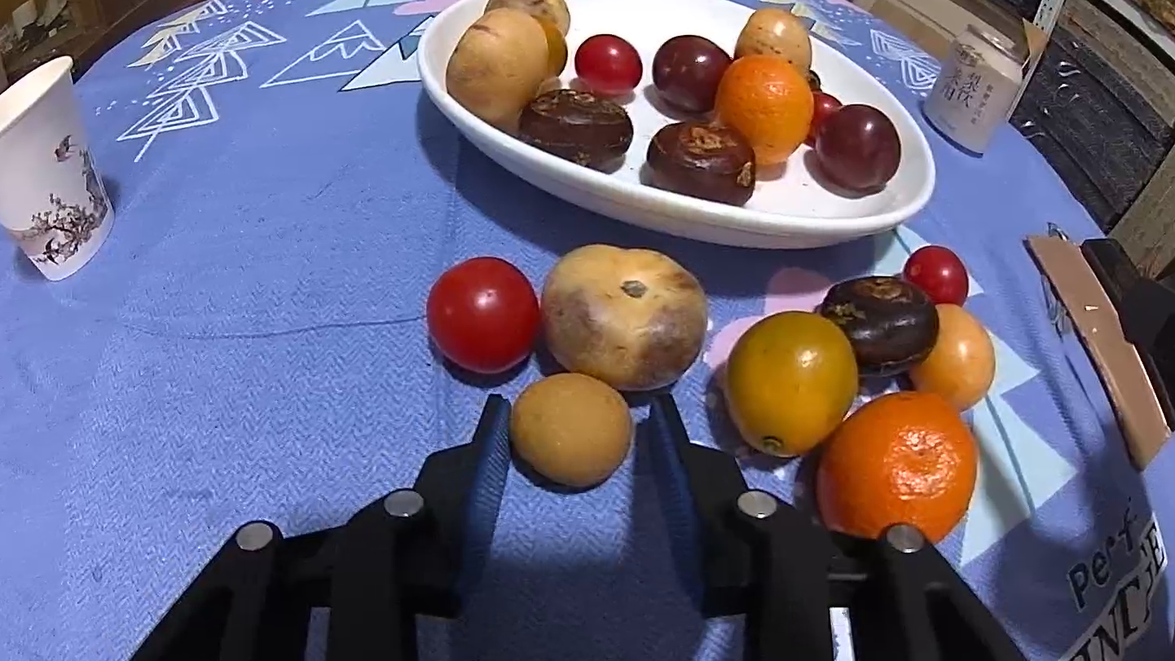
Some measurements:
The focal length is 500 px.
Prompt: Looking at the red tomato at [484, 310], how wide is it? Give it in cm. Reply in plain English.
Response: For the red tomato at [484, 310], the width is 2.9 centimetres.

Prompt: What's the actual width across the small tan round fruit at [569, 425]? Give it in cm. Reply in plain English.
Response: Edge to edge, the small tan round fruit at [569, 425] spans 2.8 centimetres.

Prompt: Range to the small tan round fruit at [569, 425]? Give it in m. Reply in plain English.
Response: The small tan round fruit at [569, 425] appears at a camera distance of 0.108 metres.

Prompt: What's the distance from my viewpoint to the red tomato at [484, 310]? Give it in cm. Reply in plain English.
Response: The distance from the camera to the red tomato at [484, 310] is 12.3 centimetres.

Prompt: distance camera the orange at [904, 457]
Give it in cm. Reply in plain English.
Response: The distance between the lens and the orange at [904, 457] is 9.6 centimetres.

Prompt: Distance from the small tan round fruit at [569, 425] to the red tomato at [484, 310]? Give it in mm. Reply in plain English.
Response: The red tomato at [484, 310] and the small tan round fruit at [569, 425] sit about 36 millimetres from each other.

